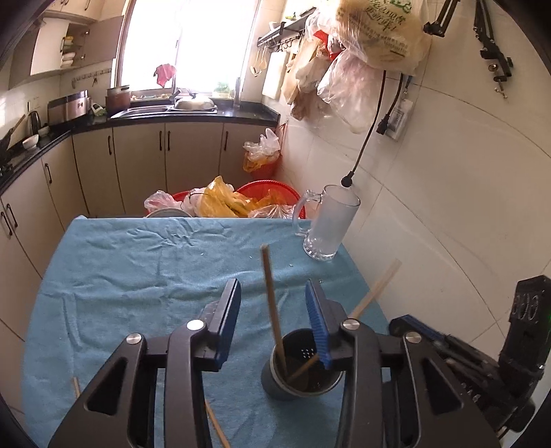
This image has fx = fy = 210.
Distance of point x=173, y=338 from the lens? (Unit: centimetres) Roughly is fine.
7 cm
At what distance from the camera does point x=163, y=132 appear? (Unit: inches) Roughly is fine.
42 in
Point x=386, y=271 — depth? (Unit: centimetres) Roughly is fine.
50 cm
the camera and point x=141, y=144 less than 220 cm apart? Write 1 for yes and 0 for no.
1
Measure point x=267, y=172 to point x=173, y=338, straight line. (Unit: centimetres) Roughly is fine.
119 cm
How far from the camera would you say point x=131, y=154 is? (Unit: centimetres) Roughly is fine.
106 cm
